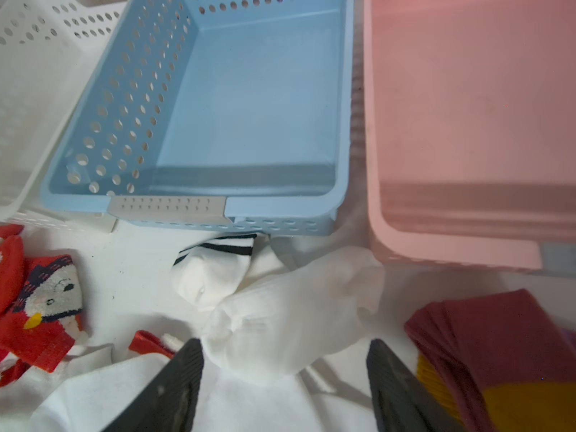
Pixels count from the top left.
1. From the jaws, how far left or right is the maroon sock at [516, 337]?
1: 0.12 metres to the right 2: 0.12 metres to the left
1
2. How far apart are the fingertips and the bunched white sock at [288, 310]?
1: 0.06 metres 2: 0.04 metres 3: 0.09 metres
1
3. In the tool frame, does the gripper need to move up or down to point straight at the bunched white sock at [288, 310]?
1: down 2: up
1
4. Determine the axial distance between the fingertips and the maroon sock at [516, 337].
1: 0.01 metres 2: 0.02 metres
2
